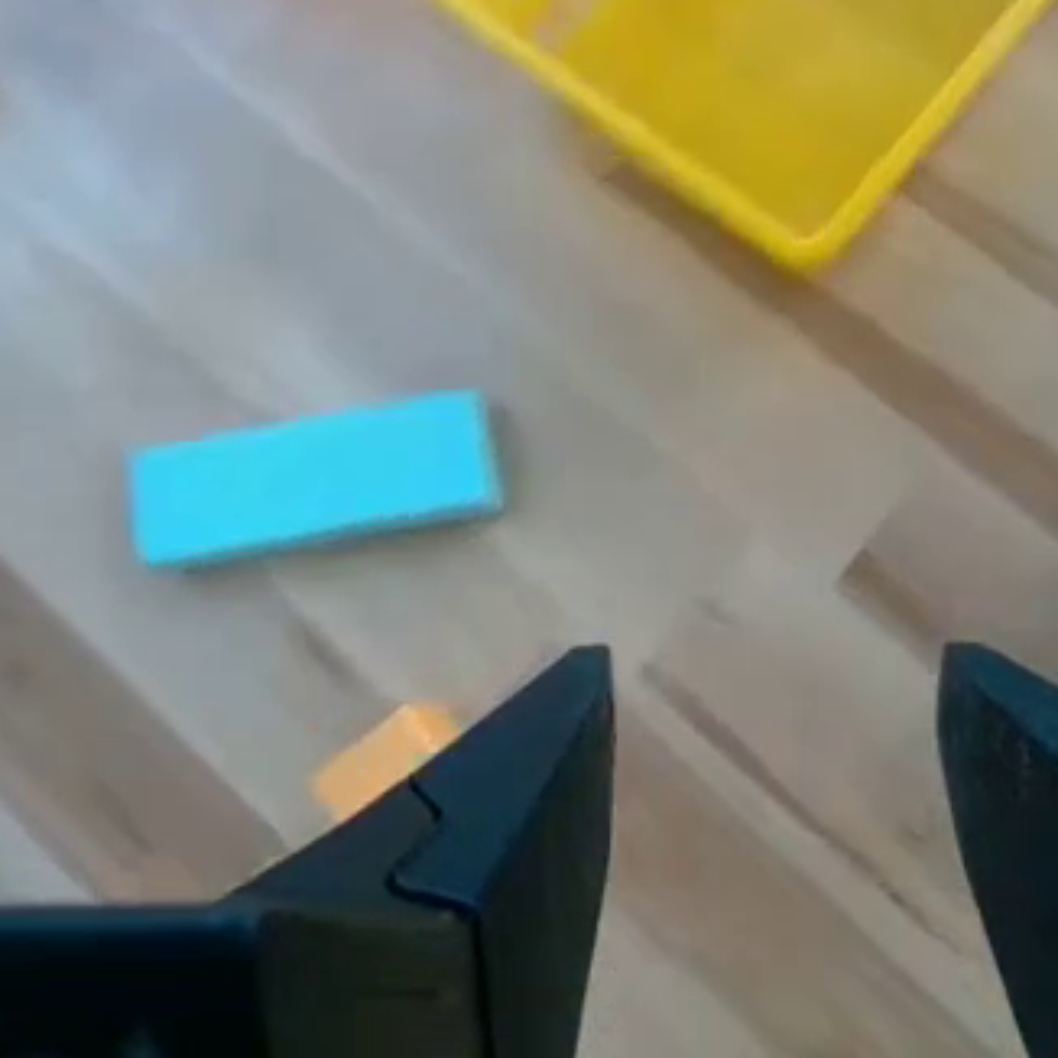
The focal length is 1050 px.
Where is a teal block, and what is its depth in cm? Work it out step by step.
Pixel: (319, 478)
Edges: (135, 510), (493, 449)
Size in pixels = √((493 - 135)² + (510 - 449)²) = 363 px
Physical size ≈ 9.1 cm
Depth = focal length · physical size / size in pixels = 1050 · 9.1 / 363 = 26.3 cm
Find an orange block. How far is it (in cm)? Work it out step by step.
Pixel: (413, 728)
Edges: (323, 804), (444, 711)
Size in pixels = √((444 - 323)² + (804 - 711)²) = 153 px
Physical size ≈ 3.2 cm
Depth = focal length · physical size / size in pixels = 1050 · 3.2 / 153 = 22.0 cm
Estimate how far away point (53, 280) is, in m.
0.29
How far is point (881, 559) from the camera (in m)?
0.25
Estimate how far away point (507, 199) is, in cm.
27.6
